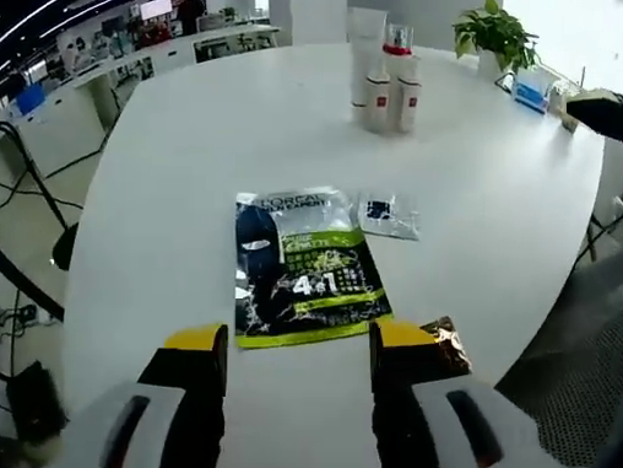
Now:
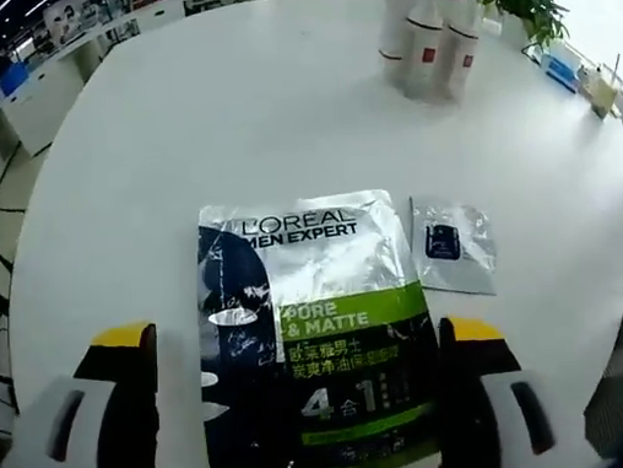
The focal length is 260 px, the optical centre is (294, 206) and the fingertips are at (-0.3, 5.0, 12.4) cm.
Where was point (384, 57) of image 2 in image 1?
[353, 105]
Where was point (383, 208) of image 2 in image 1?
[342, 193]
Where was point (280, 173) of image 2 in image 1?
[281, 177]
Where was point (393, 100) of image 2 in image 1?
[359, 134]
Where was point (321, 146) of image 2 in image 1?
[307, 163]
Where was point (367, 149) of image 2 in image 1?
[336, 164]
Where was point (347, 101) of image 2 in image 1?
[327, 135]
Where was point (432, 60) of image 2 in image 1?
[384, 105]
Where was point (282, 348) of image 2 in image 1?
[283, 256]
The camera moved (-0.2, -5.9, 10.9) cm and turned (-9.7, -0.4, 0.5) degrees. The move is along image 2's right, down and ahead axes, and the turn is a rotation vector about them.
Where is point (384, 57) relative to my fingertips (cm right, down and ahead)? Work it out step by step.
Same point in image 1: (353, 105)
Lens distortion: too large to triangulate
Depth by eye ~ 22.9 cm
Right of the camera ~ 9.5 cm
Down from the camera ~ -15.7 cm
From the fingertips = (right, down, depth) - fingertips = (9.5, -15.7, 22.9) - (-0.3, 5.0, 12.4) = (9.8, -20.7, 10.5) cm
Would closing now pinch that exact spot? no
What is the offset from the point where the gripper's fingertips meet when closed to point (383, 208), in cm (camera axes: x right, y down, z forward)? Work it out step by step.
Same point in image 1: (342, 193)
Lens distortion: small
With the camera's turn undone = (342, 193) rotated by (9.7, 0.4, -0.5) degrees = (345, 148)
Disparity in y = 148 - 208 = -60 px
Pixels from centre = 148 - 206 = -58 px
Depth = (focal length * move down - pixels from centre * move ahead) / disparity = (260 * (-5.9) - (-58) * 10.9) / (-60) = (-1534 - (-632.2)) / (-60) = -901.8 / (-60) = 15.0 cm
Right of the camera ~ 5.4 cm
Down from the camera ~ 0.1 cm
From the fingertips = (right, down, depth) - fingertips = (5.4, 0.1, 15.0) - (-0.3, 5.0, 12.4) = (5.7, -4.9, 2.6) cm
Would closing now pinch that exact spot? no
